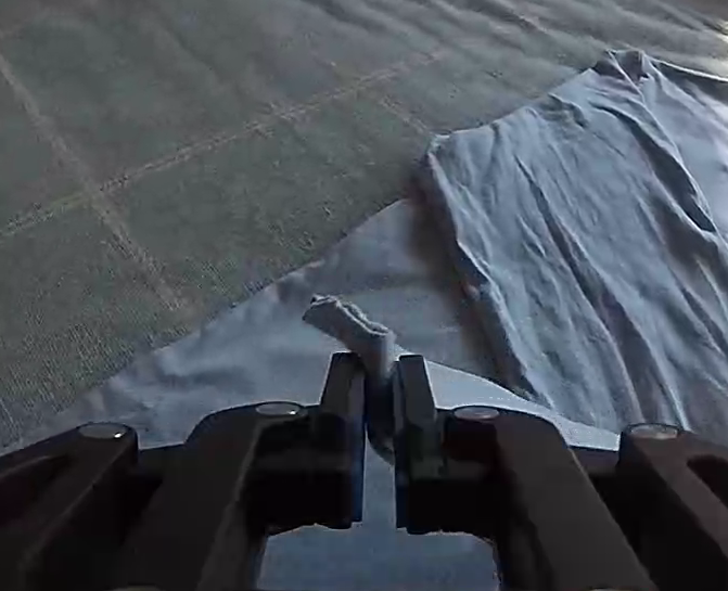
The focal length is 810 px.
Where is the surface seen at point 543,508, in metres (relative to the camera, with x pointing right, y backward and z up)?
(0.018, -0.078, -0.022)

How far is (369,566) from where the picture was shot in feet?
0.784

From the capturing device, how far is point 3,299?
0.979ft

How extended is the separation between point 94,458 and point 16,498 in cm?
1.1

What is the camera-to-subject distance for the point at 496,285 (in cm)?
31.2

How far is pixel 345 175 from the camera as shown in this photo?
36.1 cm

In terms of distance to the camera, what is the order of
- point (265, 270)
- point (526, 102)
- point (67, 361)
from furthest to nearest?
point (526, 102), point (265, 270), point (67, 361)

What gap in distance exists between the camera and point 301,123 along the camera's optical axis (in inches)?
15.07

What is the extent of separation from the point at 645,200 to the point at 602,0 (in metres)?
0.216

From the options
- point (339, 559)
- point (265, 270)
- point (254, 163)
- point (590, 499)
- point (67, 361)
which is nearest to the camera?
point (590, 499)

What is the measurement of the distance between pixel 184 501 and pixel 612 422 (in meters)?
0.224

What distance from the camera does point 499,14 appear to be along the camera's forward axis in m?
0.475

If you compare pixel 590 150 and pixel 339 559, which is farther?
pixel 590 150

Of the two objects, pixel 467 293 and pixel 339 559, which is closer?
pixel 339 559

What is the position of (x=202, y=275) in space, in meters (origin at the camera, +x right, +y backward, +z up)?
(-0.064, -0.317, 0.007)

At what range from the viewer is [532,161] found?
14.23 inches

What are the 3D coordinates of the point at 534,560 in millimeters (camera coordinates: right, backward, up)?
(15, -71, -25)

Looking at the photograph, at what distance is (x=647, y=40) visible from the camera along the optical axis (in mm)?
468

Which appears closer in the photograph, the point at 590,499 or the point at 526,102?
the point at 590,499

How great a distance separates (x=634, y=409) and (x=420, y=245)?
108mm

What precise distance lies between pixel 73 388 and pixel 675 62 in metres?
0.385

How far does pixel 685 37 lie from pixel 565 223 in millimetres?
227

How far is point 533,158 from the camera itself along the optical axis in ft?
1.194
